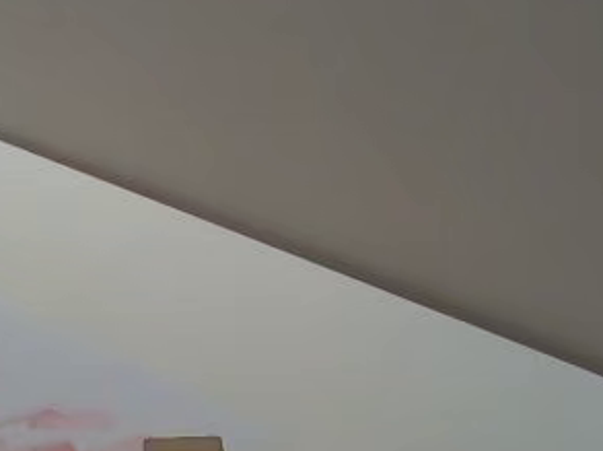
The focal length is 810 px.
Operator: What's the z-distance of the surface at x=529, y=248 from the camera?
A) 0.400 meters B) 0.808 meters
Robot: A
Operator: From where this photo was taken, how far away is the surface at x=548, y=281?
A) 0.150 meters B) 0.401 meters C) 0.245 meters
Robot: B
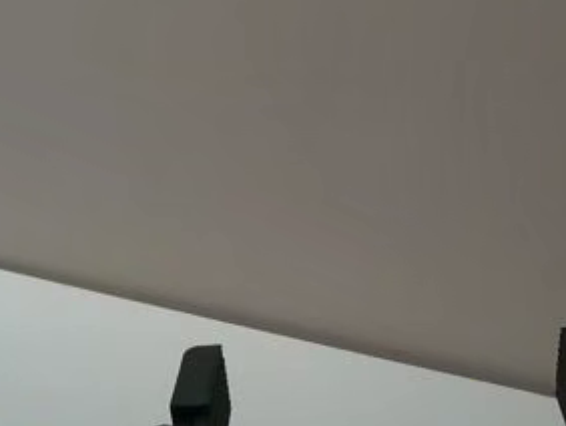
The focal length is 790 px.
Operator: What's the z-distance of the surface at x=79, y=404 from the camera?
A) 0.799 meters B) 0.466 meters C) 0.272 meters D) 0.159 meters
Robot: B
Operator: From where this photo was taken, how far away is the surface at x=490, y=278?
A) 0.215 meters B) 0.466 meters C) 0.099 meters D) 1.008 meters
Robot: B
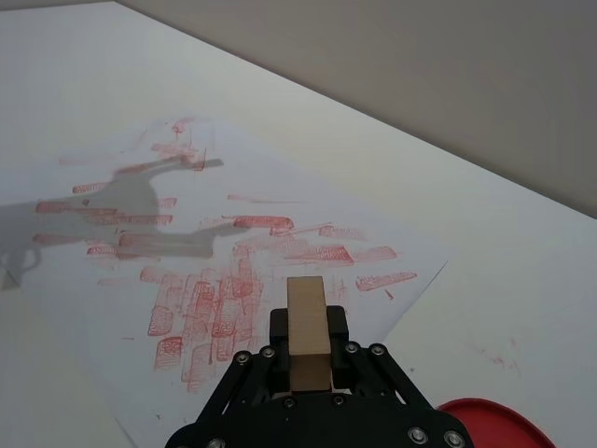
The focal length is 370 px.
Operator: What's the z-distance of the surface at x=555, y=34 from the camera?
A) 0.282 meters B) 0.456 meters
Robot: A
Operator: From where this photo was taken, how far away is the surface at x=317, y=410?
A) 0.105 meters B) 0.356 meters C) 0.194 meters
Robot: A
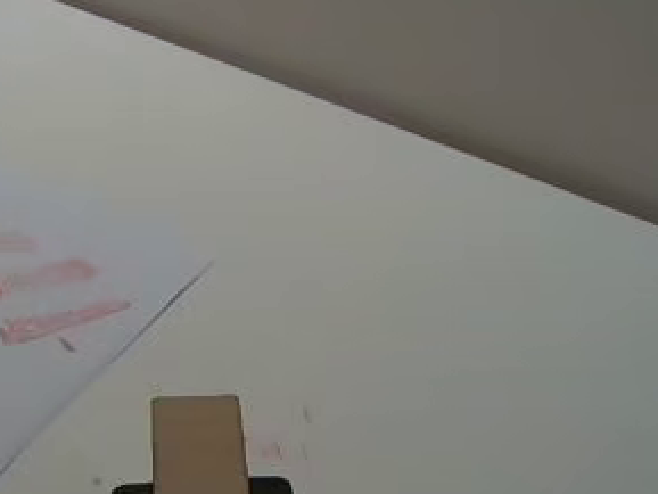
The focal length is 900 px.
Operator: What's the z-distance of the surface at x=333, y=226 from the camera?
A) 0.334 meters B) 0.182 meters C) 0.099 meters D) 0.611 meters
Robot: A
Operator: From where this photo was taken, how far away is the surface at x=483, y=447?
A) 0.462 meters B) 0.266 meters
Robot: B
